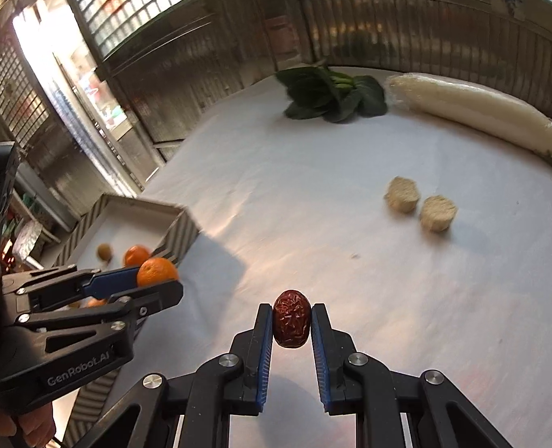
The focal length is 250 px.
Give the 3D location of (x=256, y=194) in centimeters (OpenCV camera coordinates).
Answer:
(-2.1, -3.2, 27.3)

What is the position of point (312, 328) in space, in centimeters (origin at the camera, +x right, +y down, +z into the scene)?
(1.6, 4.6, 10.3)

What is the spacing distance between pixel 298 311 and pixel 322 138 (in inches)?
10.24

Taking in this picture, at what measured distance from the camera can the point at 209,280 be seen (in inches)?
8.58

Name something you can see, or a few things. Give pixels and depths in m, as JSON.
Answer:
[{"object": "wrinkled red date", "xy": [292, 319], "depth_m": 0.107}]

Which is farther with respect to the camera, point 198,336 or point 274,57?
point 274,57

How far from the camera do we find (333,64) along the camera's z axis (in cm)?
49.0

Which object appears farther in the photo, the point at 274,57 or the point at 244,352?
the point at 274,57

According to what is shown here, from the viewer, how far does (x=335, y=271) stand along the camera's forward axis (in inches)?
7.52

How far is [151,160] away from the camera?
1945 millimetres

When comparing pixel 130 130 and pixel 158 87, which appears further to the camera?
pixel 130 130

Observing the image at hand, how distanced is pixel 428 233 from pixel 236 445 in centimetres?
22.8

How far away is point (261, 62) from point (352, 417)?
2.308ft

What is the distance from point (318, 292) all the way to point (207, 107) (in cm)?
78.4

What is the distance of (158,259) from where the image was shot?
163mm

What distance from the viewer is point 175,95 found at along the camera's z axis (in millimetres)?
768

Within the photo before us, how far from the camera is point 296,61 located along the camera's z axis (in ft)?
1.682

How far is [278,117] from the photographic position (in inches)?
15.16
